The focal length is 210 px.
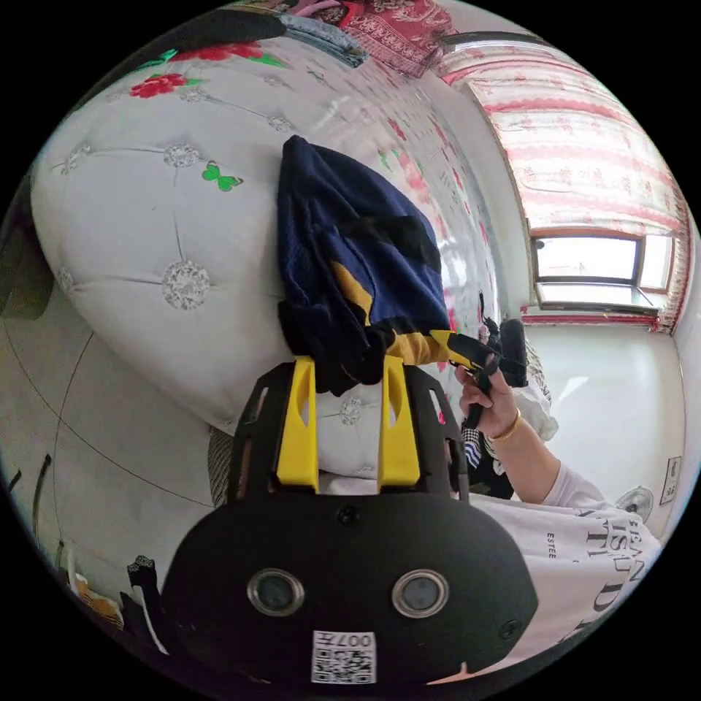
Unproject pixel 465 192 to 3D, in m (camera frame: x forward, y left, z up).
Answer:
(0.956, -0.727, 1.065)

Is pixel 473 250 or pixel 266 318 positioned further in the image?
pixel 473 250

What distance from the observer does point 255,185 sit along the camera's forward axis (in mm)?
147

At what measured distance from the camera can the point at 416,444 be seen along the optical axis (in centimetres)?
7.2

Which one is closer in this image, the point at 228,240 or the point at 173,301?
the point at 173,301

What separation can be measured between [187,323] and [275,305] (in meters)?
0.077

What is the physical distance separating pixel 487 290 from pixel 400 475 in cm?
146.8

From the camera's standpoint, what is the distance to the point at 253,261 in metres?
0.155

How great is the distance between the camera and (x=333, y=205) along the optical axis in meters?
0.189

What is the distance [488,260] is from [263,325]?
1.862m

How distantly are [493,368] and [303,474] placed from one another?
26.0 centimetres

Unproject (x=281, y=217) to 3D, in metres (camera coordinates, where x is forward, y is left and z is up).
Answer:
(0.167, 0.070, 0.135)

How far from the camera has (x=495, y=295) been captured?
157.3 centimetres

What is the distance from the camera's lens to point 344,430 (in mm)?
240

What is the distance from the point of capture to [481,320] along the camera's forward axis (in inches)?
36.45

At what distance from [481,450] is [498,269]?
2078mm

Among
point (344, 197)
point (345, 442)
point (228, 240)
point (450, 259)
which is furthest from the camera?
point (450, 259)

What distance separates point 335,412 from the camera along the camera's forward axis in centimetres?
22.8

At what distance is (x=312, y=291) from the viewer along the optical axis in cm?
17.2

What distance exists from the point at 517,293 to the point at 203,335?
289.7 centimetres

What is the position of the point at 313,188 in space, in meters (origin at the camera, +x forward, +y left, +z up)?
(0.175, 0.043, 0.180)

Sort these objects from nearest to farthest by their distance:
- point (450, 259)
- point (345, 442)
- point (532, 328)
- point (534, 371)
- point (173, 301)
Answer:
point (173, 301)
point (345, 442)
point (450, 259)
point (534, 371)
point (532, 328)

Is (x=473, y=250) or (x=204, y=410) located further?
(x=473, y=250)
